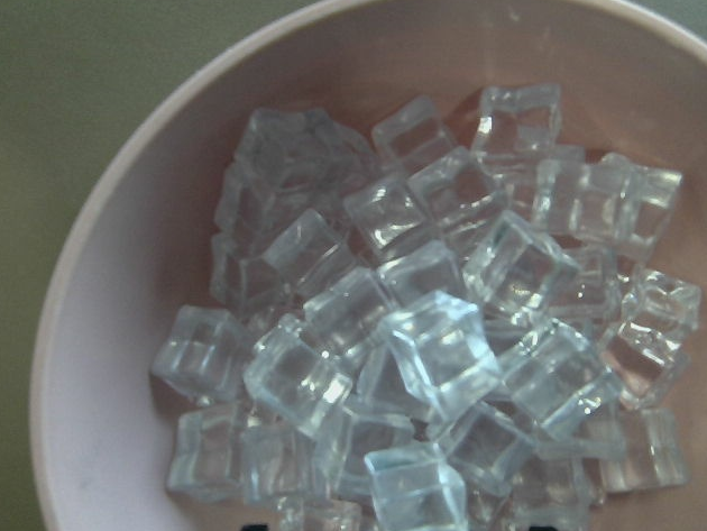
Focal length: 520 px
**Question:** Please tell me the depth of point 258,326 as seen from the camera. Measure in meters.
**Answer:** 0.170

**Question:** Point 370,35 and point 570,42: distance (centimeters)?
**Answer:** 4.9

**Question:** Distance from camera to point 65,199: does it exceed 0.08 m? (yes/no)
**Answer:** Yes.

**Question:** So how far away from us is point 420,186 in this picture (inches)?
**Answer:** 6.2

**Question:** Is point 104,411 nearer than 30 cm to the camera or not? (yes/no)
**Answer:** Yes.

